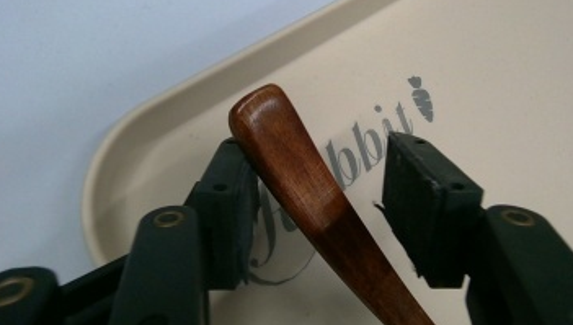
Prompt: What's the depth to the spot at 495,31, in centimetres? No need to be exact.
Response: 17 centimetres.

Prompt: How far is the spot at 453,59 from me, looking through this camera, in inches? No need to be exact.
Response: 6 inches.

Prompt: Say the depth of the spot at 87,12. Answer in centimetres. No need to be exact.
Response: 12 centimetres.

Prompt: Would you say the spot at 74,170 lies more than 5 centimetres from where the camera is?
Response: Yes.

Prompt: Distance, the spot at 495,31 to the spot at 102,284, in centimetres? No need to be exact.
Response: 19 centimetres.

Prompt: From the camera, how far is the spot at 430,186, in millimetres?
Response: 76 millimetres.

